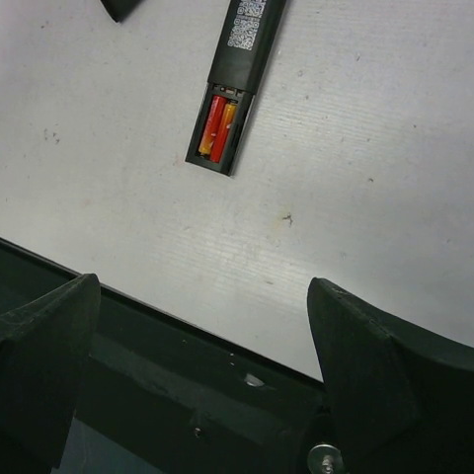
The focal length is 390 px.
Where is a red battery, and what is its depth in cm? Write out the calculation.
Location: (218, 101)
Edges: (203, 154), (221, 96)
Size in the image = sqrt((221 - 203)^2 + (154 - 96)^2) = 61 px
Real size ≈ 4.4 cm
Depth = focal length * real size / size in the image = 390 * 4.4 / 61 = 28.1 cm
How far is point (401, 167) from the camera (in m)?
0.247
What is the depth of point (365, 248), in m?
0.260
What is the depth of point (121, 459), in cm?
36.3
